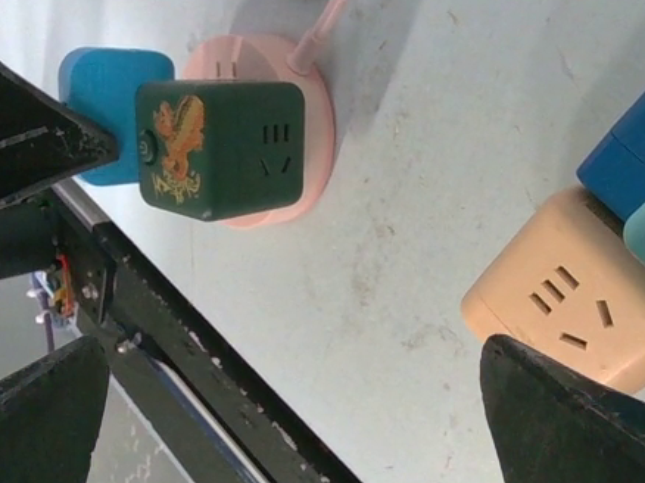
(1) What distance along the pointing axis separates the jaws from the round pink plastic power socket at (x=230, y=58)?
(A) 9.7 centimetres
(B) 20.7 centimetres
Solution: (B) 20.7 centimetres
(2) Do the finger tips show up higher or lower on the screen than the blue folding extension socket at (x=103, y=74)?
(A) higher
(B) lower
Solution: (B) lower
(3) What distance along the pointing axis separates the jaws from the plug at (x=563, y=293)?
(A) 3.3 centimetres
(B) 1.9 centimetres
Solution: (A) 3.3 centimetres
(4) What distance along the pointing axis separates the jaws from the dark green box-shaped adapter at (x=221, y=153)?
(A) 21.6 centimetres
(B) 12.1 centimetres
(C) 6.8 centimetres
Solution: (B) 12.1 centimetres
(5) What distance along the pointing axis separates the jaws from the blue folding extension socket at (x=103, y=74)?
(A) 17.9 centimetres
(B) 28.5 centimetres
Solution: (A) 17.9 centimetres
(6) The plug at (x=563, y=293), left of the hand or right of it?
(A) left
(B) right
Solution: (B) right
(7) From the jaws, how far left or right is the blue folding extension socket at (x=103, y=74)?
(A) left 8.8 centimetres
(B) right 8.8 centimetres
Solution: (A) left 8.8 centimetres
